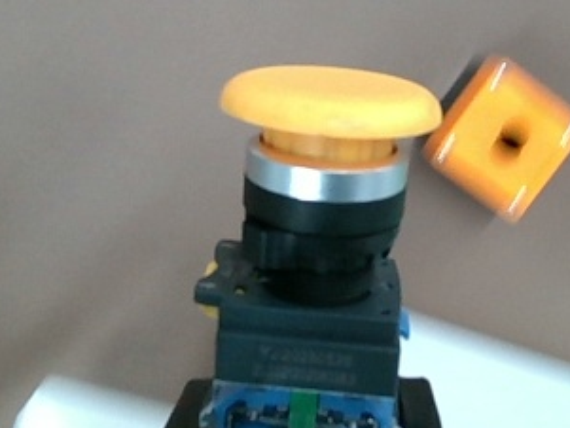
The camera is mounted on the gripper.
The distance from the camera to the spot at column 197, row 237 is 557 mm.
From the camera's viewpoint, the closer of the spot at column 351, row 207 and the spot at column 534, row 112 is the spot at column 351, row 207.
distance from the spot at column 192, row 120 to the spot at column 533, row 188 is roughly 245 mm
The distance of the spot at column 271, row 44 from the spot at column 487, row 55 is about 159 mm.
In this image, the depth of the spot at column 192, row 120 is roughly 532 mm.
